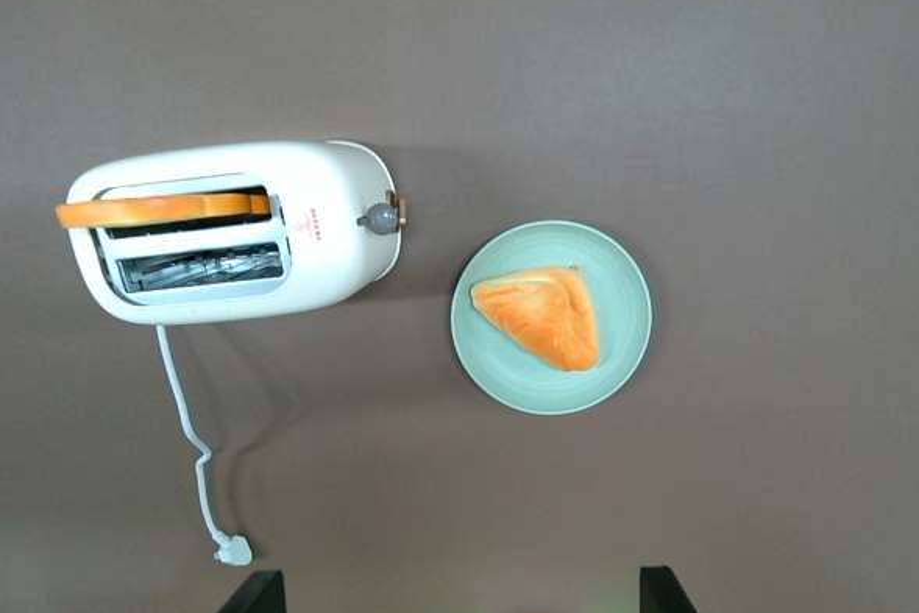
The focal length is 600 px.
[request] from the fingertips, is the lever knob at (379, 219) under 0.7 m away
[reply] Yes
